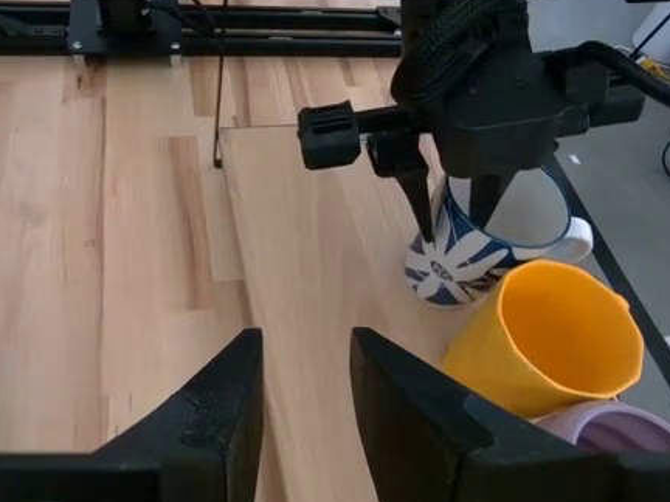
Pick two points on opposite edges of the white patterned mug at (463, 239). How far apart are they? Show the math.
Actual size ≈ 11.5 cm
Edges: (407, 261), (566, 200)
Apparent size = √((566 - 407)² + (261 - 200)²) = 170 px
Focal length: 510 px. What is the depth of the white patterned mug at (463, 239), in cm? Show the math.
Distance = focal length × actual size / apparent size = 510 × 11.5 / 170 = 34.5 cm
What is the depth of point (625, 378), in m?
0.28
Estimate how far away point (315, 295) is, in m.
0.40
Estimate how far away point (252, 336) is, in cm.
10.0
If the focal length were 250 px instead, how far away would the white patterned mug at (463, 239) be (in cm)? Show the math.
Distance = focal length × actual size / apparent size = 250 × 11.5 / 170 = 16.9 cm
